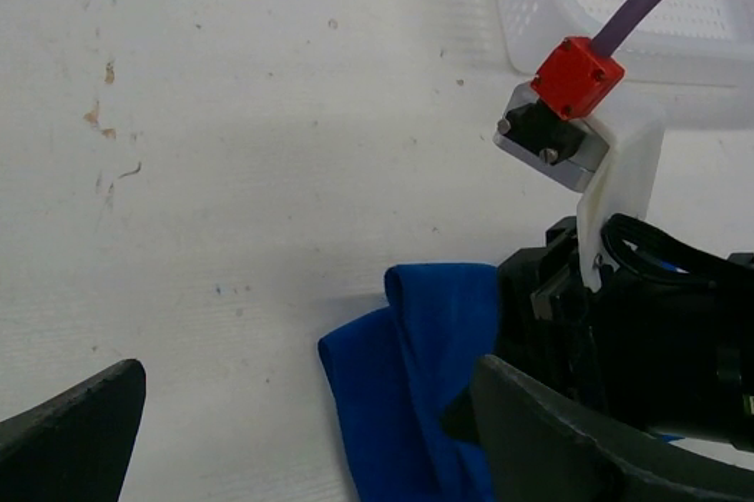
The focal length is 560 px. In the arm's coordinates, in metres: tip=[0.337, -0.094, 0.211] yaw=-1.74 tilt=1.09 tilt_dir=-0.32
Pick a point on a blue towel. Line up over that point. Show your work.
Blue towel: at (402, 361)
Where the gripper would land: (228, 385)
Error right in the picture ≈ 0.109 m
Error up in the picture ≈ 0.017 m
Picture right, in the arm's axes = (cos(yaw), sin(yaw)) = (cos(-1.74), sin(-1.74)) = (-0.168, -0.986)
Picture up, in the arm's axes = (-sin(yaw), cos(yaw)) = (0.986, -0.168)
Move = error right · picture right + error up · picture up = 0.109 · (-0.168, -0.986) + 0.017 · (0.986, -0.168) = (-0.002, -0.110) m
Target = tip + move = (0.337, -0.094) + (-0.002, -0.110) = (0.335, -0.204) m
Length of the move = √((-0.002)² + (-0.110)²) = 0.110 m
Lined up before the move (within 0.02 m)? 0.110 ≥ 0.02, so no
